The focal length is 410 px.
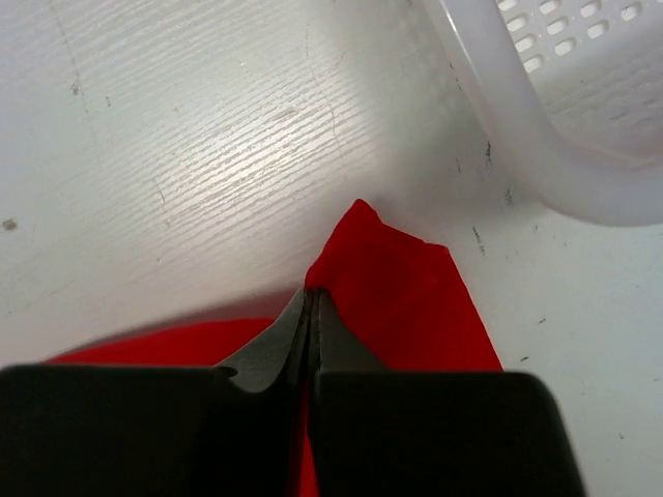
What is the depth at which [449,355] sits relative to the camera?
208mm

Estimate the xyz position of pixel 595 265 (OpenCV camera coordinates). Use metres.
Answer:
(0.133, 0.005, 0.203)

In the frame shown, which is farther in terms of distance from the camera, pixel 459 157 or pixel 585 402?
pixel 585 402

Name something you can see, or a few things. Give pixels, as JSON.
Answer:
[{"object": "white plastic mesh basket", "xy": [539, 124]}]

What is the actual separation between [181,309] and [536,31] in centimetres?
21.2

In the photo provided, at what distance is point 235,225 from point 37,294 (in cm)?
10.7

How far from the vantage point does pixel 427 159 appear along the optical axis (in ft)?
0.631

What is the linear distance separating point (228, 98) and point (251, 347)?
13.6 centimetres

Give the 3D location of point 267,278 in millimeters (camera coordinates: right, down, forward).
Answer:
(-32, 12, 202)

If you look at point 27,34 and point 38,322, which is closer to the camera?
point 27,34

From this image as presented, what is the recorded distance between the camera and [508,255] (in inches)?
7.94

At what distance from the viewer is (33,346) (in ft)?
0.675

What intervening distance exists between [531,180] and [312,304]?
72mm

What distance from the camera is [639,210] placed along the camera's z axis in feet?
0.306

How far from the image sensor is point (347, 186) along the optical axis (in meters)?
0.194

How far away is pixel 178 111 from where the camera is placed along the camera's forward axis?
18.7cm

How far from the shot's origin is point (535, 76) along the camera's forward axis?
18.4cm
